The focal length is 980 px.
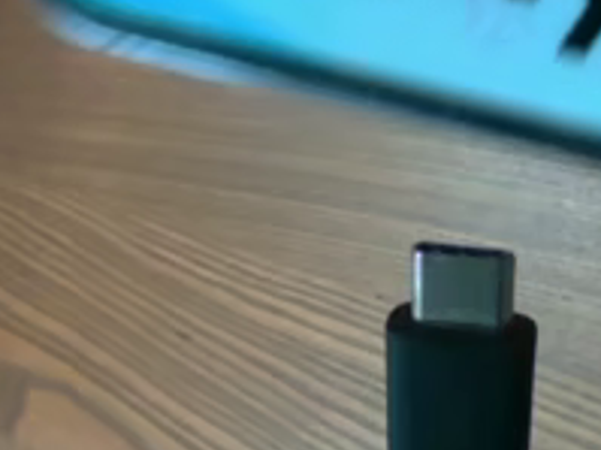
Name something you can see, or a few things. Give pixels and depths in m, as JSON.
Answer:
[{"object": "charger", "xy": [463, 412], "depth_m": 0.084}]

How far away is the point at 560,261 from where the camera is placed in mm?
361

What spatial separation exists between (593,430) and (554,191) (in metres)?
0.090

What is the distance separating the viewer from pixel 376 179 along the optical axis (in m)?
0.429

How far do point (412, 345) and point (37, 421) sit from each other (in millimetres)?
545

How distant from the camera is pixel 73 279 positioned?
23.00 inches

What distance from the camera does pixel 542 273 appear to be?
36.6cm

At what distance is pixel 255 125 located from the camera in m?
0.489

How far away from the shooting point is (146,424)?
0.526 m

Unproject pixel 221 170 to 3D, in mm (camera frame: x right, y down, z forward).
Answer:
(-37, -27, 502)

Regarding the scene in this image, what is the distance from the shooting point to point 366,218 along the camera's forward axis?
43.1 centimetres

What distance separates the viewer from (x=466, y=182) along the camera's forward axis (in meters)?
0.394

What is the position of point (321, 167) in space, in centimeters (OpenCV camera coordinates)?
(1.1, -2.6, 45.4)
